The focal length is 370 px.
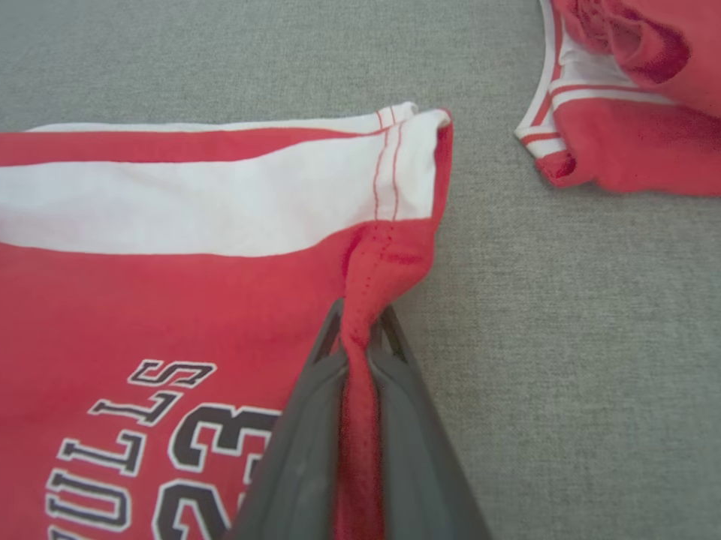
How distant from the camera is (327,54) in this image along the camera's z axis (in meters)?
0.189

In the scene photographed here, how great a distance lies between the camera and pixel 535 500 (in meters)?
0.104

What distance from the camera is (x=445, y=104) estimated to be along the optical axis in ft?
0.539

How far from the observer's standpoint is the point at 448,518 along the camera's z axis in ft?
0.164

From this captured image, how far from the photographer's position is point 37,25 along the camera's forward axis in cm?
24.7

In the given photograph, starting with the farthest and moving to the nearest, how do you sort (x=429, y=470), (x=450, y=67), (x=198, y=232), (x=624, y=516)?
(x=450, y=67) → (x=198, y=232) → (x=624, y=516) → (x=429, y=470)

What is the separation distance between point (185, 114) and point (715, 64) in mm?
201

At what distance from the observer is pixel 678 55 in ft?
0.346

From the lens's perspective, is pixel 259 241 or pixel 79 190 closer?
pixel 259 241

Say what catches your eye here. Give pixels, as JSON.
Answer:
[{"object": "red hem", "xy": [373, 263]}, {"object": "shorts", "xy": [682, 112]}]

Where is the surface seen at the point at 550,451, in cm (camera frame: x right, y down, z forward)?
(6.0, 5.7, 10.8)

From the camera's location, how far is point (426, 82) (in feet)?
0.562

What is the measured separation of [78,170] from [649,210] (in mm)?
233

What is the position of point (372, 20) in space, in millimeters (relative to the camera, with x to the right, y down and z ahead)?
(7, -129, 198)

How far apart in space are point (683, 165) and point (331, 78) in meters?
0.149

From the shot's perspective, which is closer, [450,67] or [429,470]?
[429,470]

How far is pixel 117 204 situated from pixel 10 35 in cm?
20.6

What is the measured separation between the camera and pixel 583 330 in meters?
0.120
